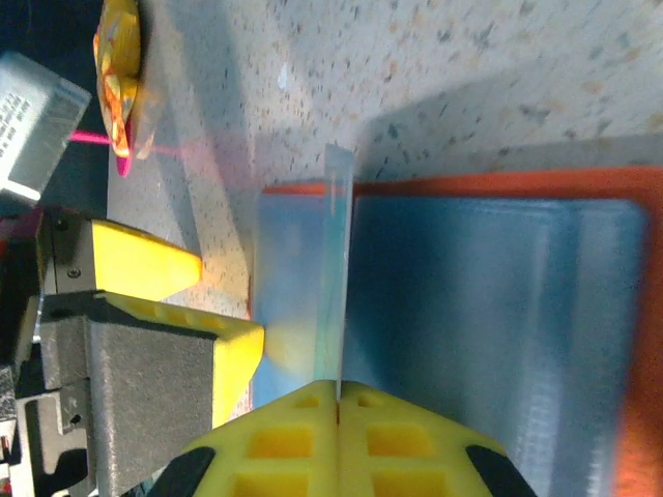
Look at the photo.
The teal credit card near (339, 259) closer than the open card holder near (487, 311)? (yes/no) no
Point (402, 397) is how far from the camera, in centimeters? approx. 10.8 cm
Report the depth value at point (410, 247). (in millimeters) approx. 105 mm
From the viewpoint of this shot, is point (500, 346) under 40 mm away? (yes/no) no
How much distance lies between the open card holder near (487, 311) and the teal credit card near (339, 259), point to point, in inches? approx. 1.9 in
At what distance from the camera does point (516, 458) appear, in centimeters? approx. 8.2 cm
